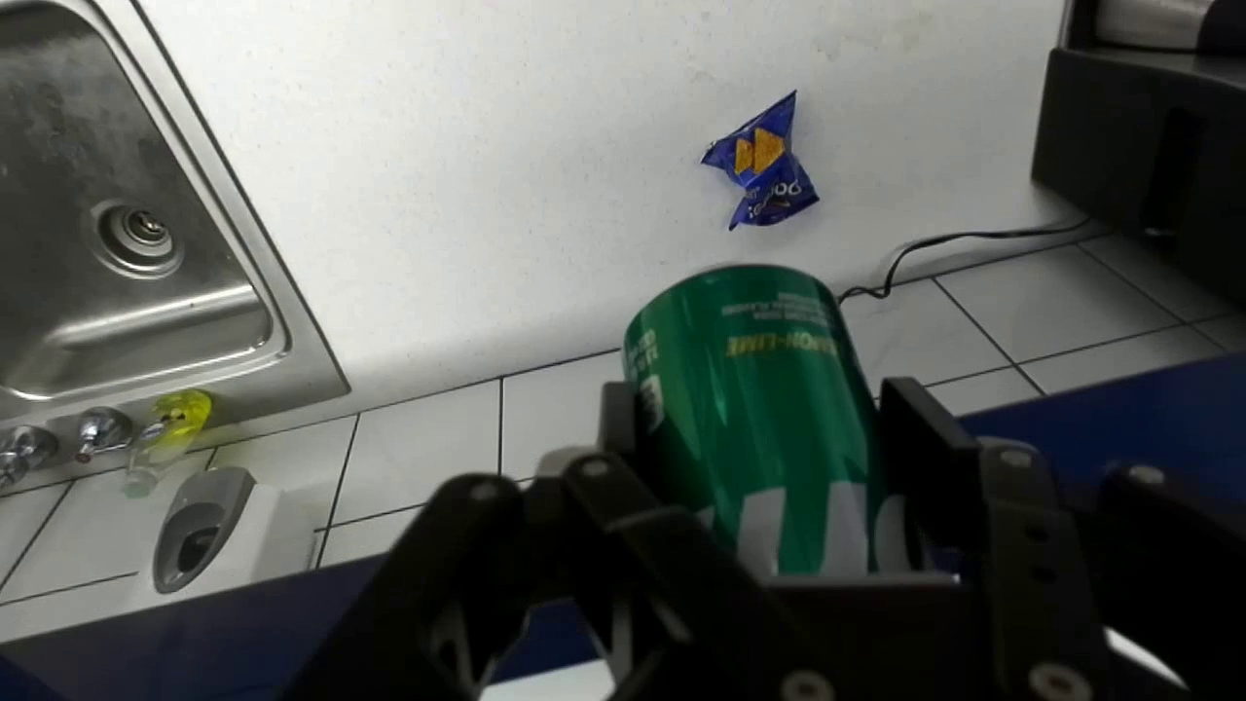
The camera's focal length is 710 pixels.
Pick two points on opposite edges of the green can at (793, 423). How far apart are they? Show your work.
Actual size ≈ 4.9 cm
Edges: (652, 466), (872, 400)
Apparent size = √((872 - 652)² + (466 - 400)²) = 230 px
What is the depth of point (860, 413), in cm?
14.6
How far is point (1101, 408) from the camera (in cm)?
30.3
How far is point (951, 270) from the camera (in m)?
0.976
